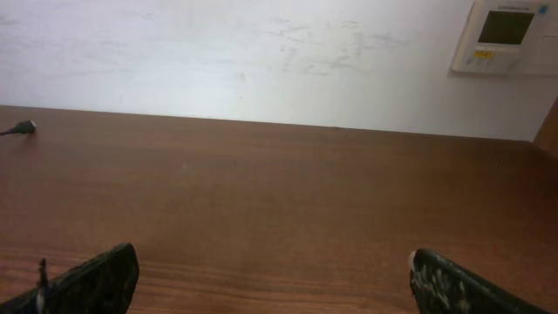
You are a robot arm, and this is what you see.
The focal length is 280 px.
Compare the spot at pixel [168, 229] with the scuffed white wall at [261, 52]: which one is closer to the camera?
I'd say the spot at pixel [168, 229].
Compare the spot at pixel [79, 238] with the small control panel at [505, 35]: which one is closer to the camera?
I'd say the spot at pixel [79, 238].
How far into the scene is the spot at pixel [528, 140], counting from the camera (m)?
Estimated at 0.637 metres.
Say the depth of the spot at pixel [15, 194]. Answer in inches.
The depth is 14.7 inches.
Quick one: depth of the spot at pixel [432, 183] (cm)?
46.0 centimetres.
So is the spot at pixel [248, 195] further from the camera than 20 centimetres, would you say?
Yep
